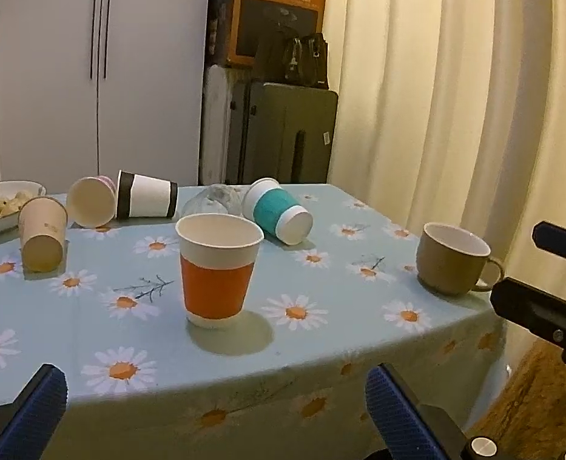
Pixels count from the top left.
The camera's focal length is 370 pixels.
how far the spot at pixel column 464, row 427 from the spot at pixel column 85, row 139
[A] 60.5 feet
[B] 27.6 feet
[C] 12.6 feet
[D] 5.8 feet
[D]
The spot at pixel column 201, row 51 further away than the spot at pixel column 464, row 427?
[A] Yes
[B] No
[A]
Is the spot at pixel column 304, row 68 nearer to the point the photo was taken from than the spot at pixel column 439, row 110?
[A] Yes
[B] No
[B]
